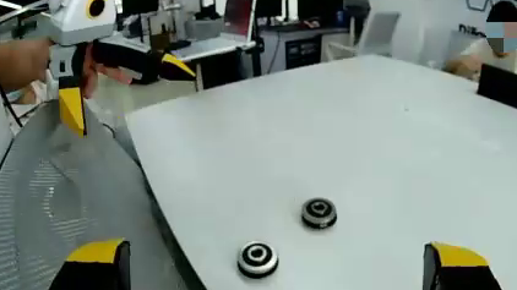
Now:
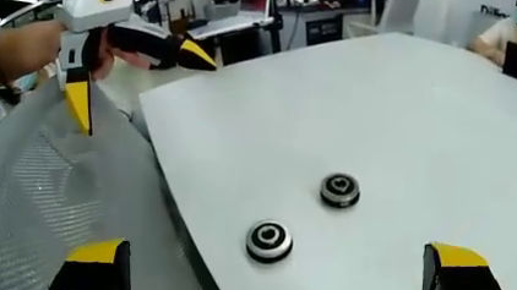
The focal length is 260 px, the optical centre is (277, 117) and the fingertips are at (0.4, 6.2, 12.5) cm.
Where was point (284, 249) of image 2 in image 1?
[271, 266]
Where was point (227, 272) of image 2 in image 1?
[221, 285]
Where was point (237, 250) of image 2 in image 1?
[229, 266]
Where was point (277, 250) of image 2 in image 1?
[265, 267]
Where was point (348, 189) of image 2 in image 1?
[326, 211]
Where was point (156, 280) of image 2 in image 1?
out of view
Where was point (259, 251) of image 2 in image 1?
[249, 268]
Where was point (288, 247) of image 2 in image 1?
[275, 265]
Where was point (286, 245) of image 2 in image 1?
[272, 262]
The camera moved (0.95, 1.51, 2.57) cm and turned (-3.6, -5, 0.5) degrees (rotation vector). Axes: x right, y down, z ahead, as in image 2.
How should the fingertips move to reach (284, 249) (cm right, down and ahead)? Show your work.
Match in image 1: (271, 266)
Lens distortion: too large to triangulate
Depth by eye ≈ 20.4 cm
Right of the camera ≈ 0.6 cm
Down from the camera ≈ 11.4 cm
From the fingertips = (right, down, depth) - fingertips = (0.6, 11.4, 20.4) - (0.4, 6.2, 12.5) = (0.2, 5.2, 7.9) cm
Between the fingers? no
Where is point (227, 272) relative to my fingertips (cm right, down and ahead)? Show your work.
Match in image 1: (221, 285)
Lens distortion: too large to triangulate
Depth by eye ≈ 20.2 cm
Right of the camera ≈ -4.5 cm
Down from the camera ≈ 14.1 cm
From the fingertips = (right, down, depth) - fingertips = (-4.5, 14.1, 20.2) - (0.4, 6.2, 12.5) = (-4.9, 7.9, 7.7) cm
Between the fingers? no
